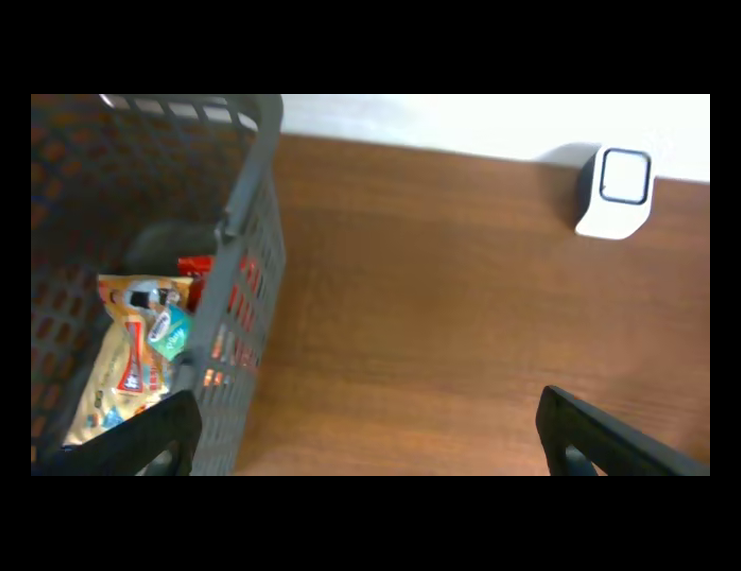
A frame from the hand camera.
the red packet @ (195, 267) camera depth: 18.4in
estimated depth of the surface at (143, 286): 16.3in
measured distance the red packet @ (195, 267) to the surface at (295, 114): 13.0in
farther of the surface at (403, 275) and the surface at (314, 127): The surface at (314, 127)
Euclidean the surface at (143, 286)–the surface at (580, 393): 23.2in
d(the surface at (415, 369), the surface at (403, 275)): 5.6in
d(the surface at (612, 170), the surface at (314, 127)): 19.6in
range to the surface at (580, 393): 18.8in
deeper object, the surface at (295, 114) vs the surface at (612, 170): The surface at (295, 114)
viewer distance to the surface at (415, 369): 19.0in
